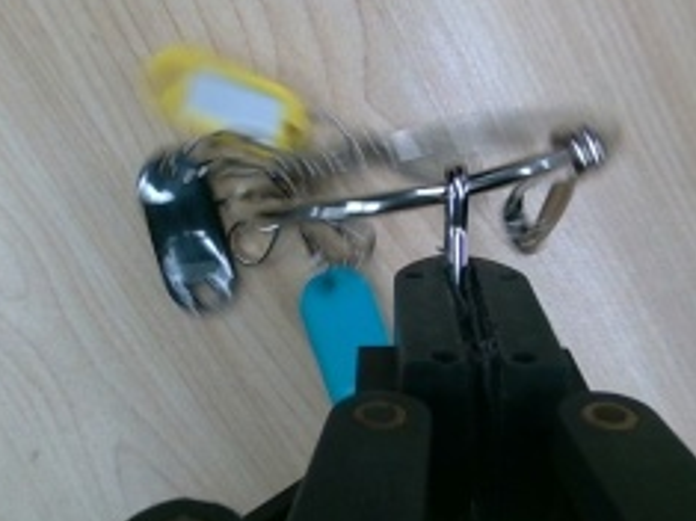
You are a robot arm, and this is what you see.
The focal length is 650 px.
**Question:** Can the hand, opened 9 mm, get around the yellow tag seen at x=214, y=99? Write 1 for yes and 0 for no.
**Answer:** 0

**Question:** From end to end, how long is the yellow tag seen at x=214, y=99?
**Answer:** 50 mm

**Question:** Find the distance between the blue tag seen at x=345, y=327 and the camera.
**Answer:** 185 mm

